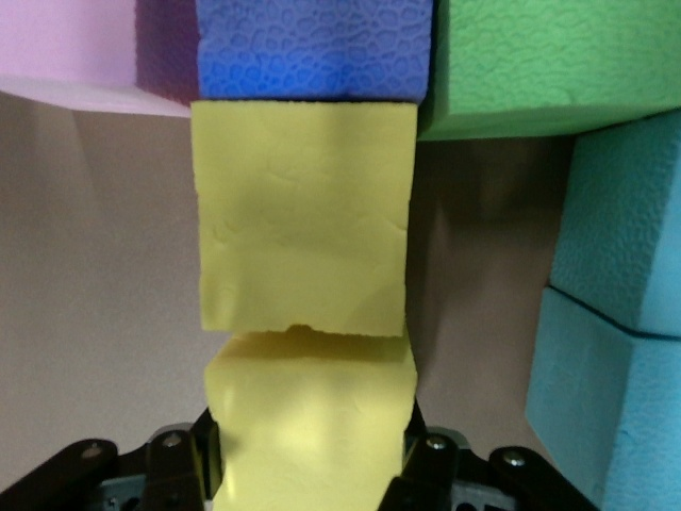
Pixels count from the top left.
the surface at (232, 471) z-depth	4.9 in
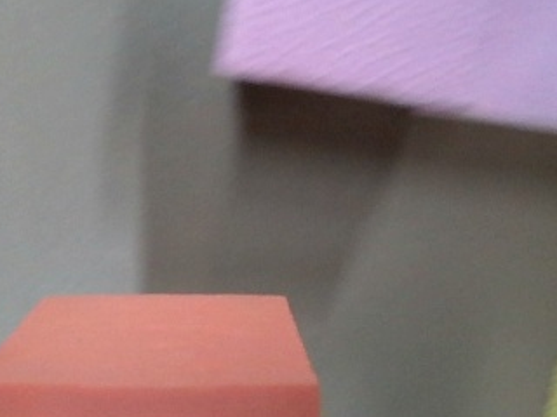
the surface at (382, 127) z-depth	8.8 in
